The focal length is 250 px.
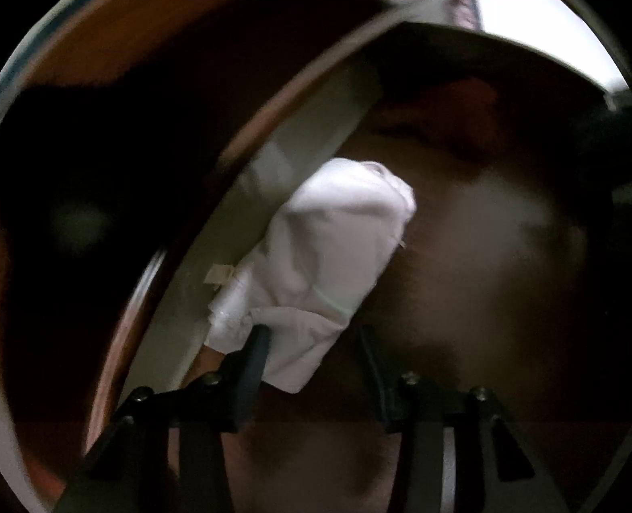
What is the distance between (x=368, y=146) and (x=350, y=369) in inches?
5.78

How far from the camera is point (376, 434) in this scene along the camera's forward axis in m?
0.10

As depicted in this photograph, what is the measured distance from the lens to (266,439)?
113mm

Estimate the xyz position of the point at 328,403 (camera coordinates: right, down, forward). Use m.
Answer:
(0.007, 0.077, 0.113)

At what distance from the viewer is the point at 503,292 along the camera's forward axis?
0.10 m

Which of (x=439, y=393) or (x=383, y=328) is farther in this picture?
(x=383, y=328)

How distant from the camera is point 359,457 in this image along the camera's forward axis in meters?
0.09

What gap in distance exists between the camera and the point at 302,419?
113 millimetres

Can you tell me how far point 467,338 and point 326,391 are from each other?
78 mm

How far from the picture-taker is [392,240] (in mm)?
117

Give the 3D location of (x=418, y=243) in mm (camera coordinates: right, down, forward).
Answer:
(57, -8, 128)

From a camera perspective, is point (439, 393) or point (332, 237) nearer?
point (439, 393)

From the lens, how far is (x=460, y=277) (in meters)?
0.11

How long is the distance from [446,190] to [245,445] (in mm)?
202

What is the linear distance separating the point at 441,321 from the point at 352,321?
0.05 m

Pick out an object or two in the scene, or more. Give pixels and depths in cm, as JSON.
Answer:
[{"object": "open drawer", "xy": [498, 256], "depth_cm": 10.9}]

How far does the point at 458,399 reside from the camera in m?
0.06
